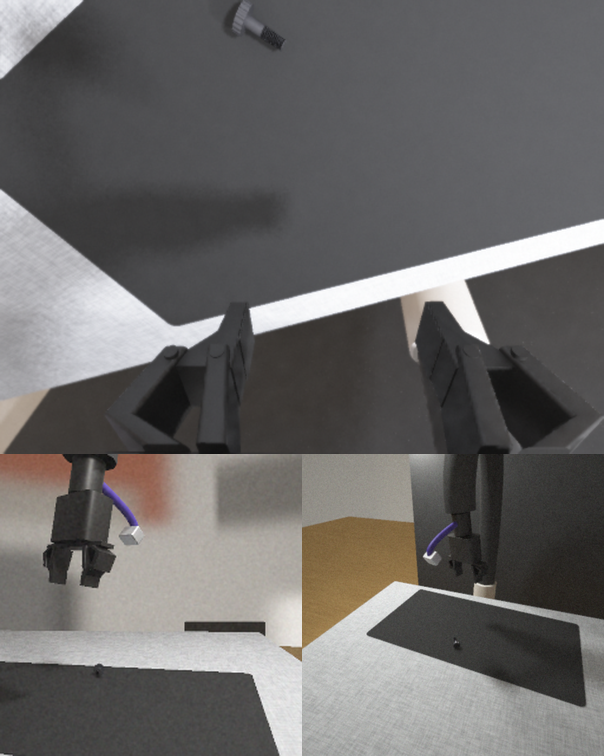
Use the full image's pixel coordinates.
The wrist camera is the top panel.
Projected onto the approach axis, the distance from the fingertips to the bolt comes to 13.3 centimeters.
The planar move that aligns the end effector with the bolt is 4.4 centimeters to the left and 10.6 centimeters up.
